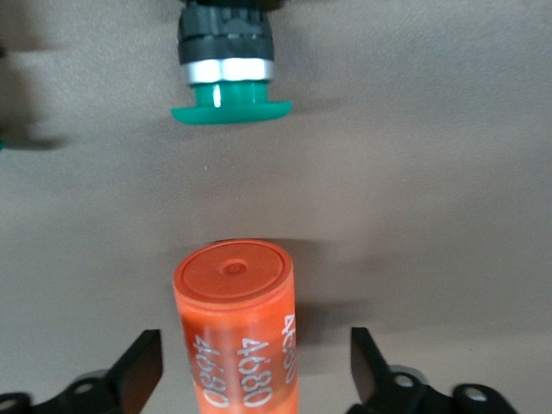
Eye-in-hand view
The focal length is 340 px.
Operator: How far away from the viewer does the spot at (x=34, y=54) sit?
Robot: Looks like 11.9 centimeters.
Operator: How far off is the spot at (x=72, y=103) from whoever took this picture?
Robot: Maybe 12.5 centimeters.
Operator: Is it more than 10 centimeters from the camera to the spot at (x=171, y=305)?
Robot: Yes.
